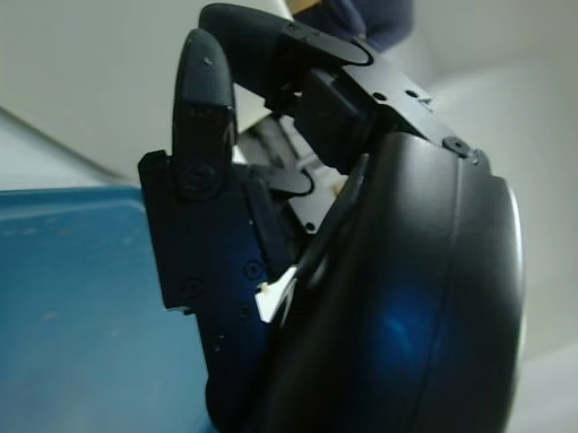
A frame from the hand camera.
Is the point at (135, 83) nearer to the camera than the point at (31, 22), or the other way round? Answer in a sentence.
It looks like the point at (31, 22) is nearer.
